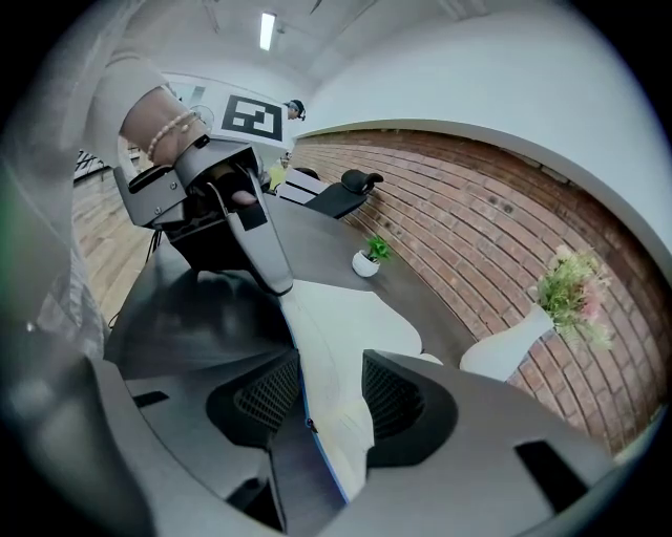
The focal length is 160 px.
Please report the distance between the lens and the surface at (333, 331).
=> Somewhere near 7.5 inches.
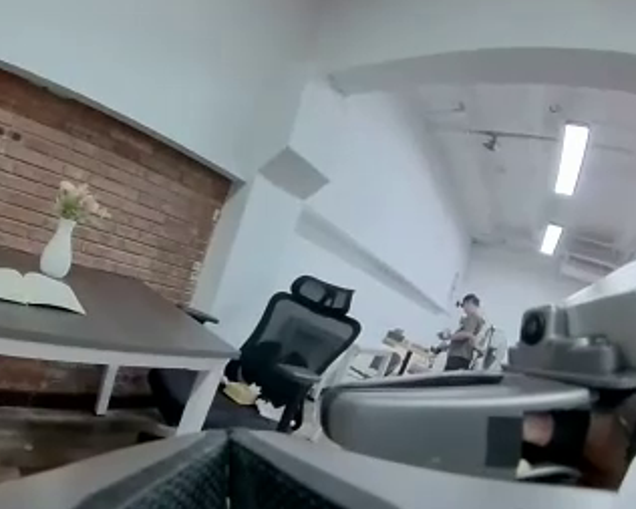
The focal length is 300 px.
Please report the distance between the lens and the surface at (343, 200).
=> Somewhere near 94.7 inches.
